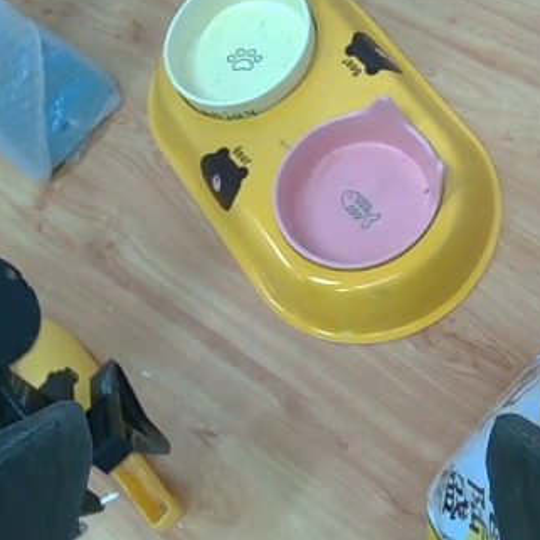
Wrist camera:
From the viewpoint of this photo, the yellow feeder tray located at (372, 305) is 54 centimeters away.
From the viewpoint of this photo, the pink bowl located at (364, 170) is 58 centimeters away.
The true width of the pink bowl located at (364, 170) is 13 centimeters.
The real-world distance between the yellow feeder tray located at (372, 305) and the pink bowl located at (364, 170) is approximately 12 centimeters.
